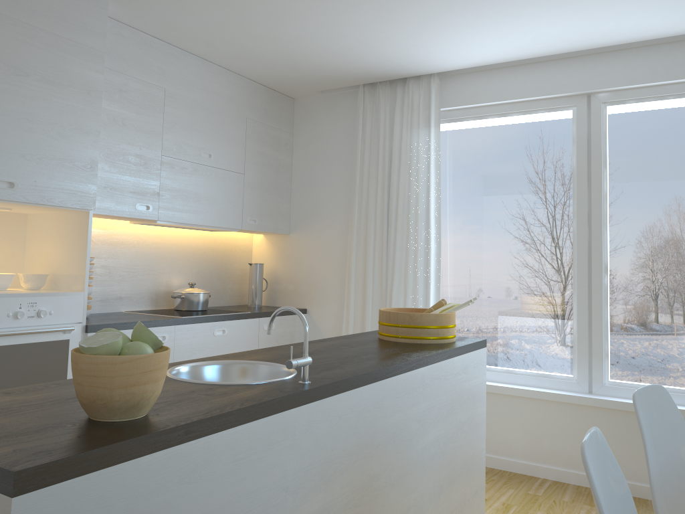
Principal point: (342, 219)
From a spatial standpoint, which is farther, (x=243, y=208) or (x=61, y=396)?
(x=243, y=208)

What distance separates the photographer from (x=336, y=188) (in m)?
4.73

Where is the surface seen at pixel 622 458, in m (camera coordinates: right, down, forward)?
(1.67, 1.42, 3.52)

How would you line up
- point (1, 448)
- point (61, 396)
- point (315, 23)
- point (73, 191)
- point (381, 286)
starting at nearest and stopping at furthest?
point (1, 448) < point (61, 396) < point (73, 191) < point (315, 23) < point (381, 286)

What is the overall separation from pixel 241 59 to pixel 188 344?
1947 mm

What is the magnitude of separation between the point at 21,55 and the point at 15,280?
128cm

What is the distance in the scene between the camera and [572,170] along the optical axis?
390cm

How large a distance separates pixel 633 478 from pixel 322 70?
10.8ft

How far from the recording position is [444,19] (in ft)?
11.0

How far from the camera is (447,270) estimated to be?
428 cm

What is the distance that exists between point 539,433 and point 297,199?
2515mm

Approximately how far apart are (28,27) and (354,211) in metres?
2.49

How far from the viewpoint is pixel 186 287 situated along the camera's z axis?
446cm

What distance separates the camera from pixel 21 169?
2785mm

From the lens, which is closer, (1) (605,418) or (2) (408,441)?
(2) (408,441)

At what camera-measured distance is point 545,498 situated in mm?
3395

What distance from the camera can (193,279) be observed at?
4521mm

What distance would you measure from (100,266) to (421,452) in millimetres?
2500

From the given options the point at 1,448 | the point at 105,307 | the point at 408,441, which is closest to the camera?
the point at 1,448

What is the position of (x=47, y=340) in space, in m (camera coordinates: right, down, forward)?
(-1.45, 0.59, 2.90)

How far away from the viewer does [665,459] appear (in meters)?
2.05

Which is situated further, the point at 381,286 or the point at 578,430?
the point at 381,286

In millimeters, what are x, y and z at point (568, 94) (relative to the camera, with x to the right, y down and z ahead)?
(1478, -822, 3877)
